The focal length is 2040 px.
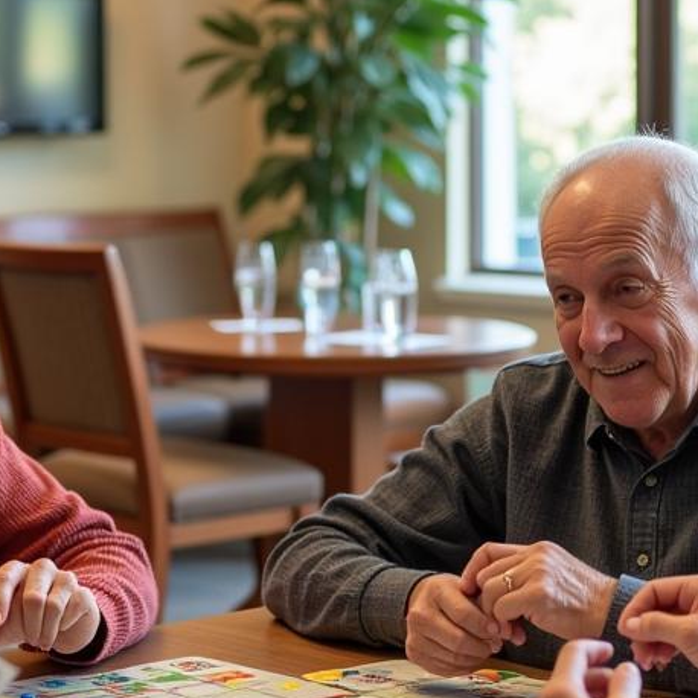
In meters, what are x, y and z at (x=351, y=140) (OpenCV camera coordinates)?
(0.01, -0.66, 6.52)

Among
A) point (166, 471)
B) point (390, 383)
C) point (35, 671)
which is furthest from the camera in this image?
point (390, 383)

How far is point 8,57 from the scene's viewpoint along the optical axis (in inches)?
273

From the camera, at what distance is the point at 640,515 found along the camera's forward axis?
210cm

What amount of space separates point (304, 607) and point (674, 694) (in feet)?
1.36

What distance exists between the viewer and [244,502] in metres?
4.71

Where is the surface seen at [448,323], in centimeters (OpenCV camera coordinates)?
(26, -7, 542)

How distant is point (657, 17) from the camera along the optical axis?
6.58 m

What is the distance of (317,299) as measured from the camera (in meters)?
5.20

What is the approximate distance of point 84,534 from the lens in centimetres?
225

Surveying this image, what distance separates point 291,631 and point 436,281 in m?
5.01

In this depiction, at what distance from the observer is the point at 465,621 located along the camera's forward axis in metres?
1.89

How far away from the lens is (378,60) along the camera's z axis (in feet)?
21.2

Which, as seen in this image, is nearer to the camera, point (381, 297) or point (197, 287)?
point (381, 297)

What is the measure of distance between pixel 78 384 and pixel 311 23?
88.7 inches

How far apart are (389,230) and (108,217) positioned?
3.24 feet

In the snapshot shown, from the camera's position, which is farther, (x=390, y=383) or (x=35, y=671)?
(x=390, y=383)

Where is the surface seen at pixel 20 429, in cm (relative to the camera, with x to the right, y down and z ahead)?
(-79, 19, 488)

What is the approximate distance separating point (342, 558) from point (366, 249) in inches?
194

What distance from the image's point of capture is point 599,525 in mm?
2135

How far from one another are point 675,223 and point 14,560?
0.80 meters

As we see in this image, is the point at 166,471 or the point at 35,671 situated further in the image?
the point at 166,471

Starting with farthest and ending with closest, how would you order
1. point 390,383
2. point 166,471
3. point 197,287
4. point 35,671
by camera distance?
point 197,287, point 390,383, point 166,471, point 35,671
